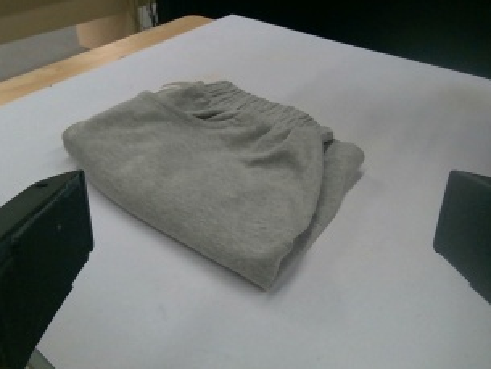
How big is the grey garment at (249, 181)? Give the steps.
Real span ≈ 21.2 cm
Endpoints: (115, 106), (326, 224)
Span in pixels = √((326 − 115)² + (224 − 106)²) = 242 px
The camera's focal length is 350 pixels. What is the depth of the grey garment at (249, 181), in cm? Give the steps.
Distance from the camera = focal length × real span ÷ span in pixels = 350 × 21.2 ÷ 242 = 30.7 cm
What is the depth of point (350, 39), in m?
0.963
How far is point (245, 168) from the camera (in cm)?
30.3
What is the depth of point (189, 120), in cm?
33.2
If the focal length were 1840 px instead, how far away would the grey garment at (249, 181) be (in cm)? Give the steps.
Distance from the camera = focal length × real span ÷ span in pixels = 1840 × 21.2 ÷ 242 = 161.2 cm
